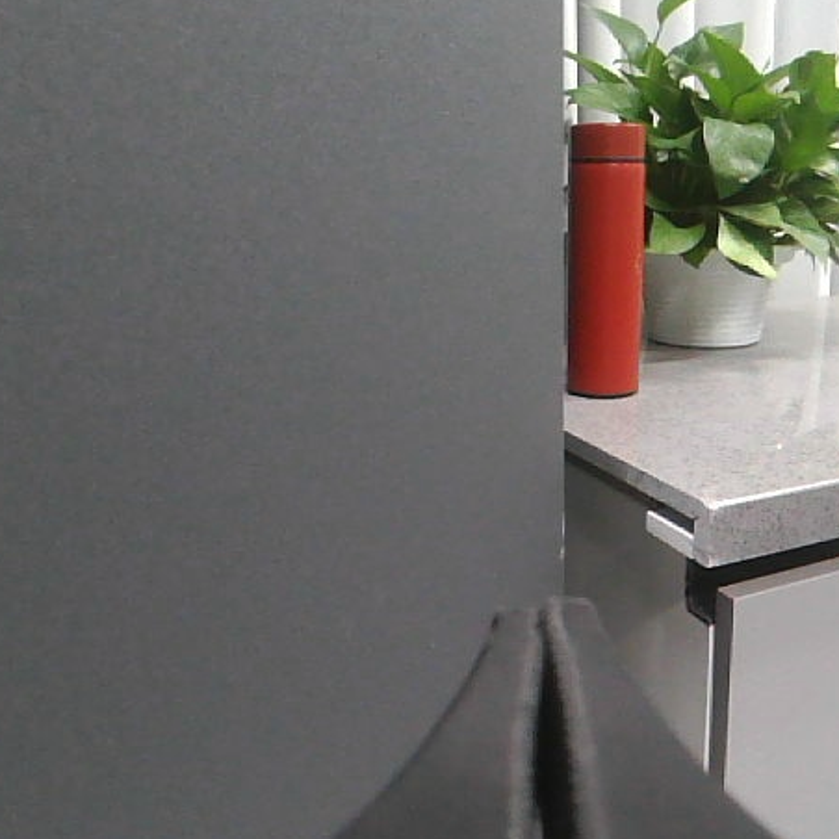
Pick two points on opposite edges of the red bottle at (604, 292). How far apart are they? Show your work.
Real size ≈ 23.1 cm
Endpoints: (603, 396), (607, 123)
Size in the image = √((607 - 603)² + (396 - 123)²) = 273 px
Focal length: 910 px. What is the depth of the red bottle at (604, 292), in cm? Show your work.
Distance = focal length · real size / size in the image = 910 · 23.1 / 273 = 77.0 cm
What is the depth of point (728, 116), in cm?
95.8
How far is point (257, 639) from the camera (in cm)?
40.5
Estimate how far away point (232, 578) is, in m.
0.392
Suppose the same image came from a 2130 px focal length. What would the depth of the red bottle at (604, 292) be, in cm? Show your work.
Distance = focal length · real size / size in the image = 2130 · 23.1 / 273 = 180.2 cm
